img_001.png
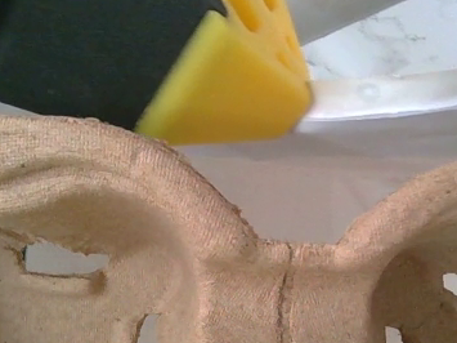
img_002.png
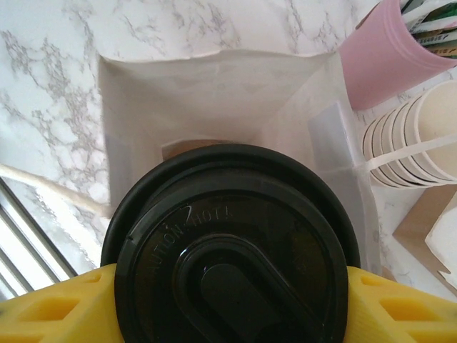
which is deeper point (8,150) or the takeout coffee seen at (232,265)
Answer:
That's point (8,150).
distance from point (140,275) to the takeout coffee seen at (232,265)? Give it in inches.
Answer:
1.1 inches or so.
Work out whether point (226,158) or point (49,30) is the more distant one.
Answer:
The farther one is point (49,30).
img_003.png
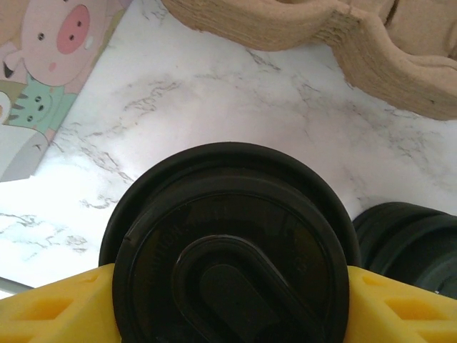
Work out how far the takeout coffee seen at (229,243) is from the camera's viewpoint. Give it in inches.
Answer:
It's 3.1 inches away.
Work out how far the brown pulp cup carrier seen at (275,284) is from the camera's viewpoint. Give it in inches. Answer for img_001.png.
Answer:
I'd estimate 3.3 inches.
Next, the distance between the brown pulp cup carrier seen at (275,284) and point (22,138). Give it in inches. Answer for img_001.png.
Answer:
Around 1.9 inches, point to point.
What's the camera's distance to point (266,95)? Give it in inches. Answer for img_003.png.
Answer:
Roughly 7.8 inches from the viewpoint.
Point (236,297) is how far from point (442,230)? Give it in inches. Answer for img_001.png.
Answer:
approx 1.5 inches
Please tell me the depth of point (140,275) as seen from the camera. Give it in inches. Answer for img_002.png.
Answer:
I'd say 3.2 inches.
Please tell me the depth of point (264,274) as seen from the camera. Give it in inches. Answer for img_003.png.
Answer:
Depth: 3.1 inches.
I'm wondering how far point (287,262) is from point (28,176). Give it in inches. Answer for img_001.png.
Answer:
Close to 1.8 inches.
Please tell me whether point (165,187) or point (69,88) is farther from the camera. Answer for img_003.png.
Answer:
Point (69,88) lies farther out.
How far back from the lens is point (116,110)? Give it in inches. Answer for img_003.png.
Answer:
The camera is 7.8 inches from point (116,110).
